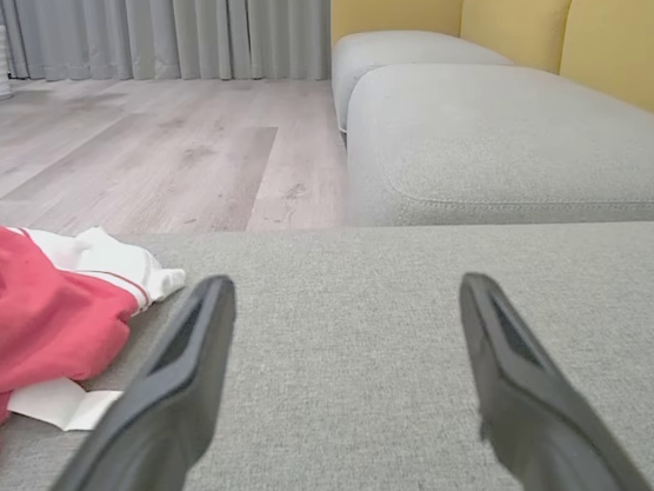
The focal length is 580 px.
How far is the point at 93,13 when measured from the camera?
3.566 m

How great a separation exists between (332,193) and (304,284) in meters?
1.314

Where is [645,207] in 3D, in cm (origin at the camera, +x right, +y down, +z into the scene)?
(37.7, -4.5, 66.6)

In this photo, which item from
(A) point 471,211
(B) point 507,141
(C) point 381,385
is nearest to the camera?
(C) point 381,385

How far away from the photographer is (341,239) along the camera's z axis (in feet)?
1.526

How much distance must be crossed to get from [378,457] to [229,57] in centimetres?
372.7

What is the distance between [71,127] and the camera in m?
2.491

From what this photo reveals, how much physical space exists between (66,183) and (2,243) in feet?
5.315

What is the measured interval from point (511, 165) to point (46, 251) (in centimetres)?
55.2

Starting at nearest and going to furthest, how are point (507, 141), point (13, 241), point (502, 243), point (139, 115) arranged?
point (13, 241) → point (502, 243) → point (507, 141) → point (139, 115)

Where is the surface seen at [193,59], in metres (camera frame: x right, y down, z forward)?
(-0.847, -1.186, 3.682)

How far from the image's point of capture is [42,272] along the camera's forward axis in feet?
1.006

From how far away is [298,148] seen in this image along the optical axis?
2156 millimetres

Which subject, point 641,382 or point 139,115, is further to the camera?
point 139,115

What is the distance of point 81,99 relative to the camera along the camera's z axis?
119.68 inches

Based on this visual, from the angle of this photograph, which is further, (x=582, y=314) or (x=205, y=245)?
(x=205, y=245)

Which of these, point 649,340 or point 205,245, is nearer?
point 649,340

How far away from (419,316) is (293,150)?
6.036ft

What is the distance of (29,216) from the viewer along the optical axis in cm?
154.4

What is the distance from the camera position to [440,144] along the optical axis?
0.799 metres

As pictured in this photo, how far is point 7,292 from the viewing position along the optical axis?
0.960ft

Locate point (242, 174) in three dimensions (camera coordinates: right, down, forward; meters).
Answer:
(-0.268, -0.227, 1.860)

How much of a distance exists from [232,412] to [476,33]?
8.101 feet
